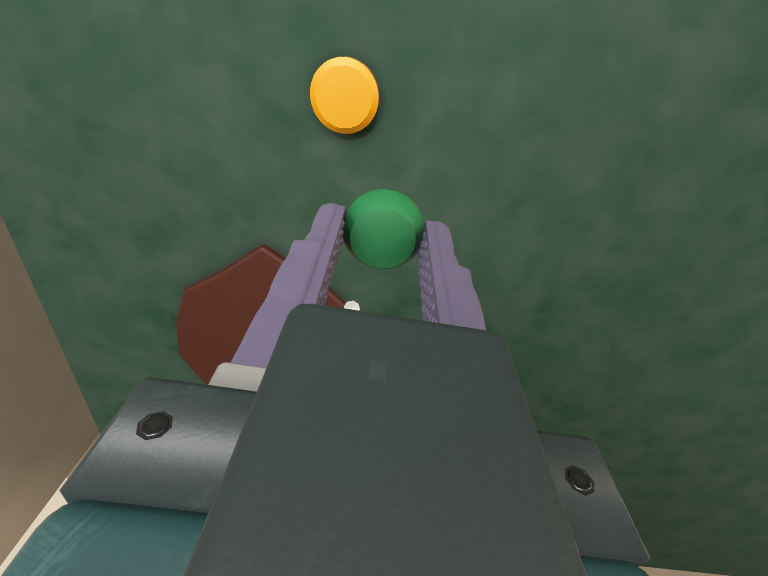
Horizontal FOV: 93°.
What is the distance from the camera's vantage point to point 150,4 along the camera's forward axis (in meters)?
0.26

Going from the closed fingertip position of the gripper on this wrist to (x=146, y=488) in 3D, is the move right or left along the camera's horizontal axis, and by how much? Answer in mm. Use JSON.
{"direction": "left", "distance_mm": 31}

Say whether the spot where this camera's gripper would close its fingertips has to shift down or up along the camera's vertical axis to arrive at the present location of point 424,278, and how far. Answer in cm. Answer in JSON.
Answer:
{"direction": "down", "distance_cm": 2.3}

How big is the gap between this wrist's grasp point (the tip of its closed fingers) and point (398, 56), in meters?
0.18

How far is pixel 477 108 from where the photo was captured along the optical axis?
11.32 inches

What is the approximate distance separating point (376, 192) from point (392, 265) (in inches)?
1.27

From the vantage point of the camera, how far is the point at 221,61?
27.4 centimetres

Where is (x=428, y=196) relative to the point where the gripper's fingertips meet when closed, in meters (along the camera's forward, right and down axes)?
(0.162, 0.040, -0.056)

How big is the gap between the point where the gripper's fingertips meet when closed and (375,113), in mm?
168

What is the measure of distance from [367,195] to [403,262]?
33 millimetres

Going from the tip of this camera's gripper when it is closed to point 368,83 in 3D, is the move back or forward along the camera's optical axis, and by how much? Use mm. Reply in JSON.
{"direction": "forward", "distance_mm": 104}

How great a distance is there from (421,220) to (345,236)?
0.110 feet

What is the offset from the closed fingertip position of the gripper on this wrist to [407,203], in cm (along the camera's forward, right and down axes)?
(-1.4, 1.0, -0.9)

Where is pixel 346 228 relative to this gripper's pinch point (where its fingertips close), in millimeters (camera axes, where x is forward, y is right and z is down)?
(-9, -16, 1)

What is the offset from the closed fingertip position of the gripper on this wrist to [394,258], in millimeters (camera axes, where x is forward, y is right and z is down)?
(-7, 5, 14)

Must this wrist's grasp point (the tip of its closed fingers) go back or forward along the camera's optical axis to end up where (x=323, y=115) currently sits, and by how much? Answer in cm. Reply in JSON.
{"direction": "forward", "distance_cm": 11.5}

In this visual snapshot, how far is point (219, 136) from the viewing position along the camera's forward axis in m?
0.30

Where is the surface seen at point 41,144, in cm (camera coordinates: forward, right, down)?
(31.2, -29.1, -12.2)

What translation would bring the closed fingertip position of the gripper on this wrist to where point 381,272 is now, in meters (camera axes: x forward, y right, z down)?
(0.209, -0.002, 0.011)

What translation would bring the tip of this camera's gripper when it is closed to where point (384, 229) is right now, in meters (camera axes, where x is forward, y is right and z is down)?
(-0.015, 0.001, 0.002)
